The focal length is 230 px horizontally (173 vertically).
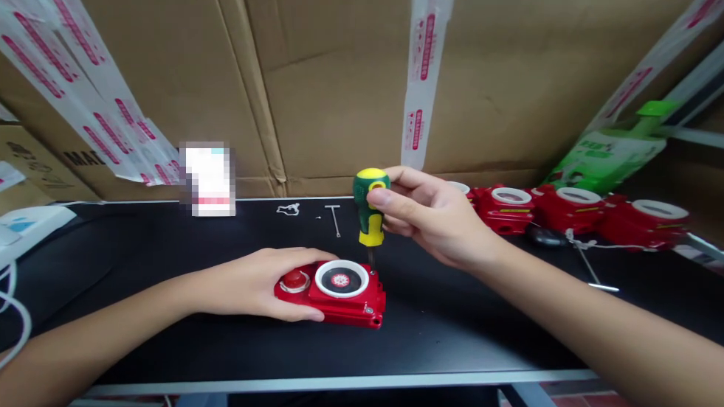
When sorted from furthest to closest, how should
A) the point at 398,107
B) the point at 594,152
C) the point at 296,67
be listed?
the point at 594,152 → the point at 398,107 → the point at 296,67

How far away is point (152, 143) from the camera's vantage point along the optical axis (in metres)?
0.371

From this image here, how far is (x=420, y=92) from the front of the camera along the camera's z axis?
39.2 centimetres

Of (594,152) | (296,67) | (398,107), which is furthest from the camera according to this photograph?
(594,152)

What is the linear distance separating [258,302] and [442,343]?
0.649 ft

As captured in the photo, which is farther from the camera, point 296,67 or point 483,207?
point 483,207

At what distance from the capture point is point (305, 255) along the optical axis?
0.230 meters

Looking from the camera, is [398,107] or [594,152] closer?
[398,107]

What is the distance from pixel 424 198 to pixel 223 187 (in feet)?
1.204

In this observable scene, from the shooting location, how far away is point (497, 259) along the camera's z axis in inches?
7.55

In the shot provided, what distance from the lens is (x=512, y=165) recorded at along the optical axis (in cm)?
52.1

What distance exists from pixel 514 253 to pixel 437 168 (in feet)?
1.047

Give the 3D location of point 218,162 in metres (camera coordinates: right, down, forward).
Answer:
(-0.266, -0.100, 0.406)

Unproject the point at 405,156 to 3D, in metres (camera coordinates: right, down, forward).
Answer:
(0.077, -0.114, 0.461)

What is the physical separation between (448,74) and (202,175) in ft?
1.471

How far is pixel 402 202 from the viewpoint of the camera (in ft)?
0.565

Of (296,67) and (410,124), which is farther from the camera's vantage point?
(410,124)

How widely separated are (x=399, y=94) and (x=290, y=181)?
0.880ft

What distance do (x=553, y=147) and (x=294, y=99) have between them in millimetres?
495

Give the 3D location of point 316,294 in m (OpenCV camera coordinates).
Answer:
(-0.044, 0.116, 0.206)

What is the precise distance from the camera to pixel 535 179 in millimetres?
563

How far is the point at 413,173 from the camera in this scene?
0.220m

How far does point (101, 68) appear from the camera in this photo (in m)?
0.295
